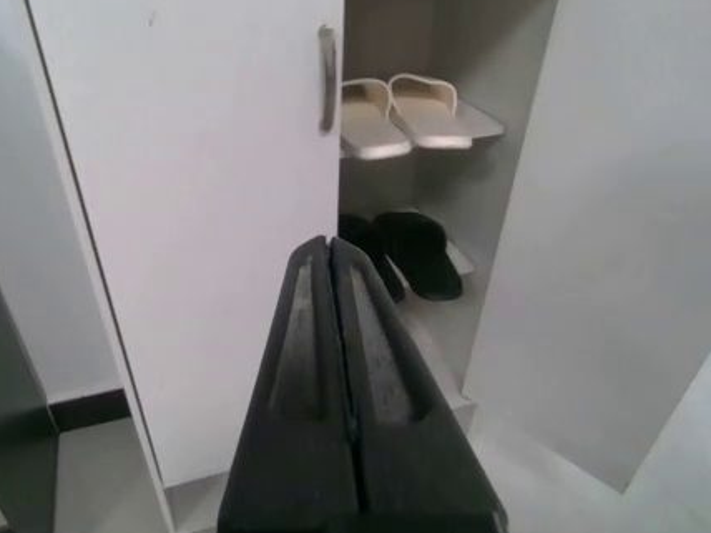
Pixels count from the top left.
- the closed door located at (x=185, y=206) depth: 18 in.
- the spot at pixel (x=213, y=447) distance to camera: 25 in.
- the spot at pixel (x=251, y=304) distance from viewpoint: 21 in.
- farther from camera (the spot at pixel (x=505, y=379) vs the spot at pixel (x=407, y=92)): The spot at pixel (x=505, y=379).
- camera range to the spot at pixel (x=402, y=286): 27 in.
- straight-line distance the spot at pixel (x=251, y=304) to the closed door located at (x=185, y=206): 5 in.
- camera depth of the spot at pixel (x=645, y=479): 34 in.
